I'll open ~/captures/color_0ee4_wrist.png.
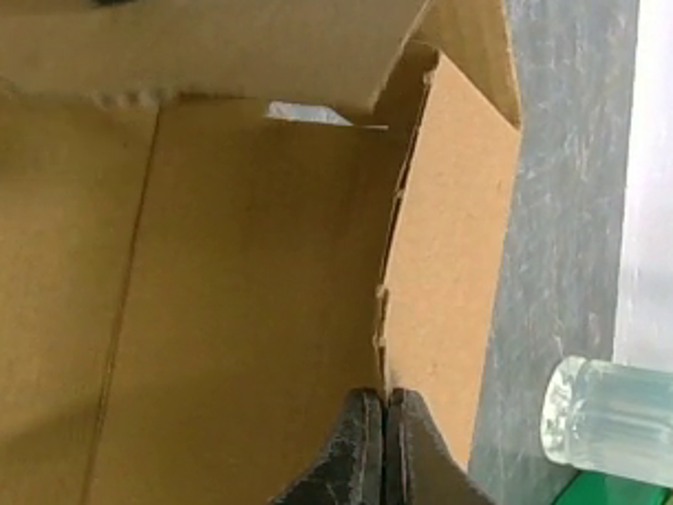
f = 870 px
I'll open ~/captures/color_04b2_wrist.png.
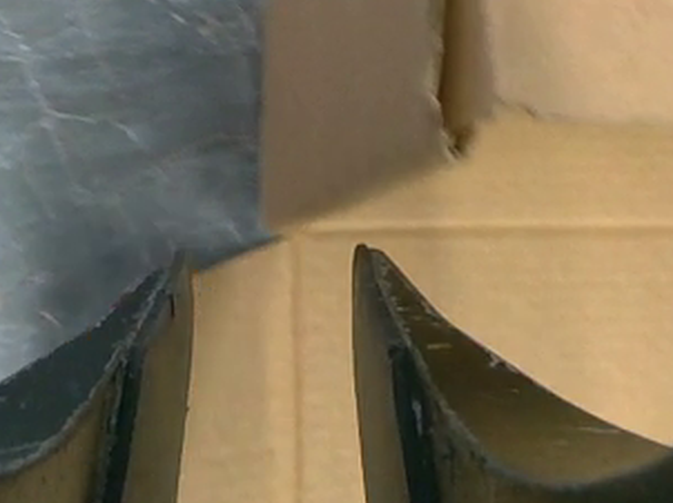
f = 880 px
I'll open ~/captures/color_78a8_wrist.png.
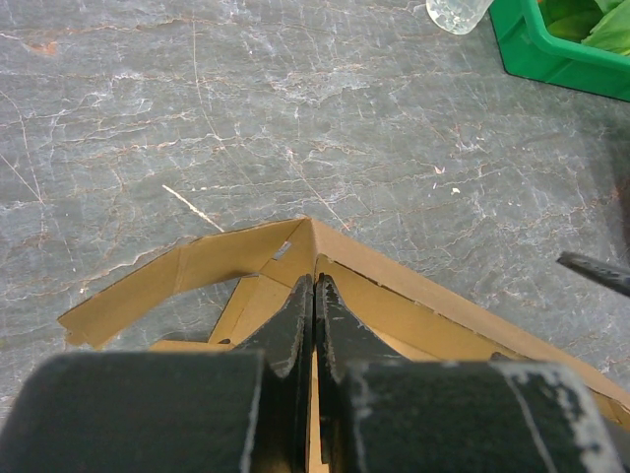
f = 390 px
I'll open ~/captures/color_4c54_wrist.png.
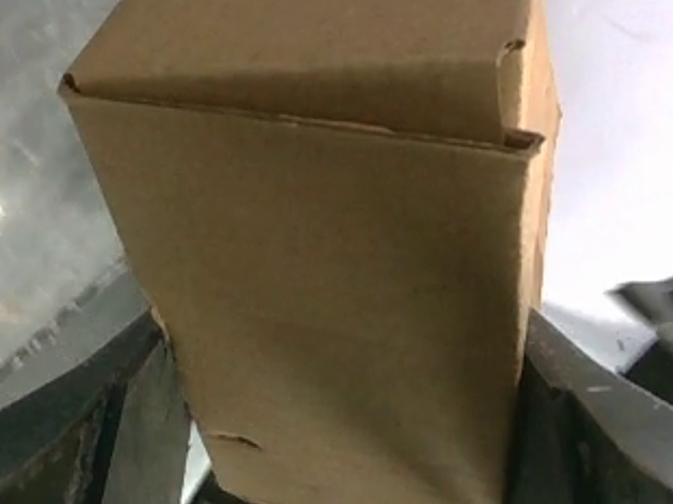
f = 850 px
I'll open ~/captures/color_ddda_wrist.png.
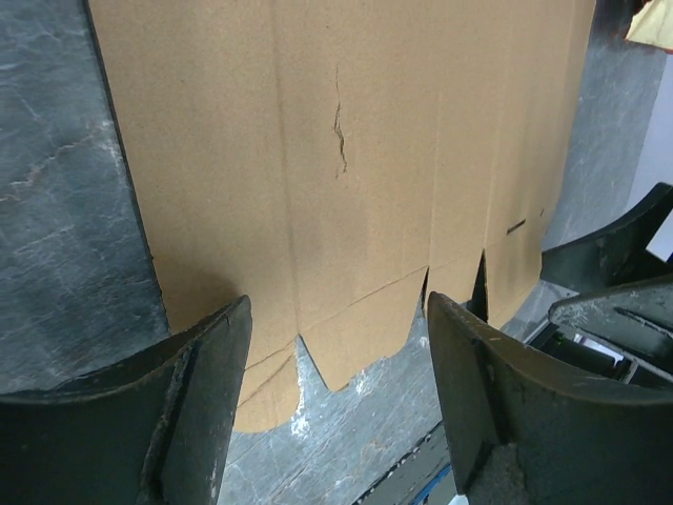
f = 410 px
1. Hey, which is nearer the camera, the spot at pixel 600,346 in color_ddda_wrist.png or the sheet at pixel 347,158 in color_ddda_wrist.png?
The closer one is the sheet at pixel 347,158 in color_ddda_wrist.png.
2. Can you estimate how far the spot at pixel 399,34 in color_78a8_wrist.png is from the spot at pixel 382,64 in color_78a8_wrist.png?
About 5.2 cm, straight-line.
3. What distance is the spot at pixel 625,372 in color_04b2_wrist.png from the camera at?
Looks like 20.6 cm.
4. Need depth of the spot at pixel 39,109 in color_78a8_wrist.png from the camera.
I'd say 26.4 cm.
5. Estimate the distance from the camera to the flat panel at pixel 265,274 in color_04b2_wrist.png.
It's roughly 18.3 cm from the lens.
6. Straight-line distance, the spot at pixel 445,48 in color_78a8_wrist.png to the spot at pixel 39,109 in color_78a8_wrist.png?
About 38.9 cm.
